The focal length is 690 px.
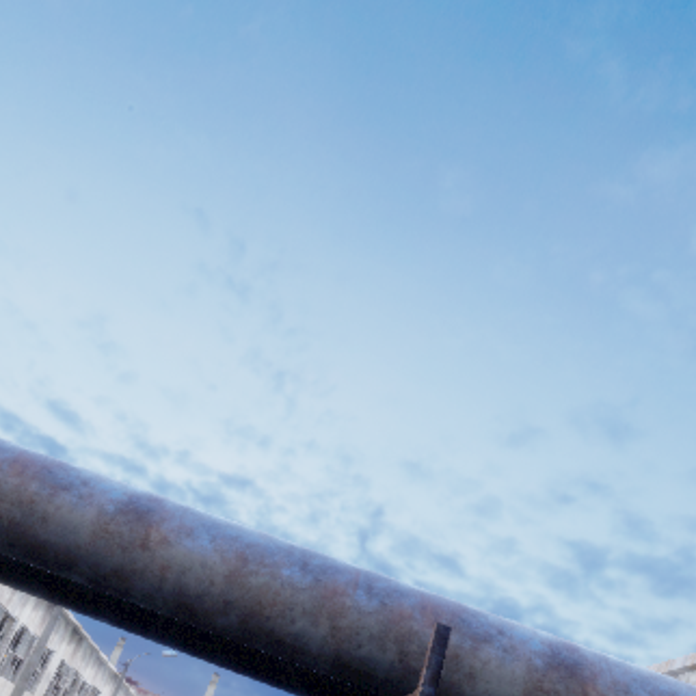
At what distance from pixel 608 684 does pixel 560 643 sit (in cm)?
27

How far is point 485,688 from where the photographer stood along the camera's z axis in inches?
123

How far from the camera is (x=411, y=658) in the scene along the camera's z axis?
3137mm

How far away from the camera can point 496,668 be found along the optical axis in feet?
10.3

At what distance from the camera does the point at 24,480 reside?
3.27 metres

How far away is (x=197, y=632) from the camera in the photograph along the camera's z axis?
12.9ft

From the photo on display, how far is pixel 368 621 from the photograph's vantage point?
317cm

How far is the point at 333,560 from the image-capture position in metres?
3.42

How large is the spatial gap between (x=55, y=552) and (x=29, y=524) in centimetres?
19

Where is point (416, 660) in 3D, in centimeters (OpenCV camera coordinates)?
(32, 150, 313)

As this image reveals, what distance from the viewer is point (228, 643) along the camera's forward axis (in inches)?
154

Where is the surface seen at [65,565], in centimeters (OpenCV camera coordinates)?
(-143, 112, 321)

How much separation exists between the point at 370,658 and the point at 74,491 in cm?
169

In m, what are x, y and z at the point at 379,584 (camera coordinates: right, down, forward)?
(0.15, 1.21, 3.34)

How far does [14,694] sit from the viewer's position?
1989 centimetres
